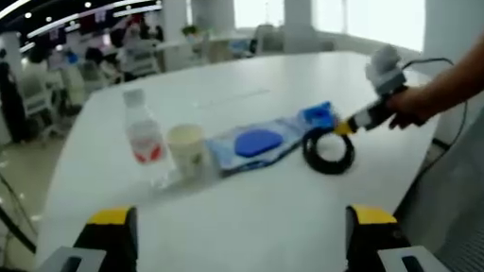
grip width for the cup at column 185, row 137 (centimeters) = 6
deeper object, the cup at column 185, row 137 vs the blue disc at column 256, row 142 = blue disc
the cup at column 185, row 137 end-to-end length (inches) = 4
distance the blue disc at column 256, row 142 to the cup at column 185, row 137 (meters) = 0.16
